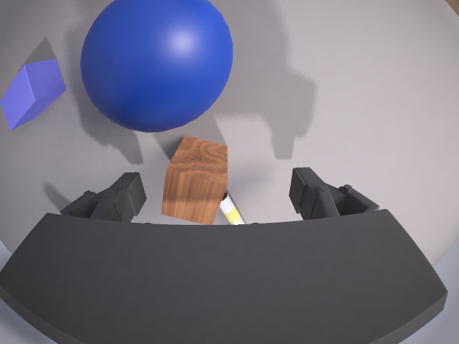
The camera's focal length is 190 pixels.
### How far should the hand move laterally to line up with the battery at pixel (230, 211)?
0.010 m to the right

### The block at pixel (36, 93), relative to the gripper: left side or right side?
Left

### What's the offset between my fingertips and the block at pixel (196, 181), per axis of my own frame?
0.007 m to the left, 0.016 m up and 0.023 m back

### The ball at pixel (156, 62) or the surface at (415, 179) — which is the hand nearer to?
The ball at pixel (156, 62)

### remaining fingertip advance to the battery at pixel (230, 211)?
0.014 m

### The surface at (16, 211) — how far ahead of the fingertips along the approach axis?
0.026 m

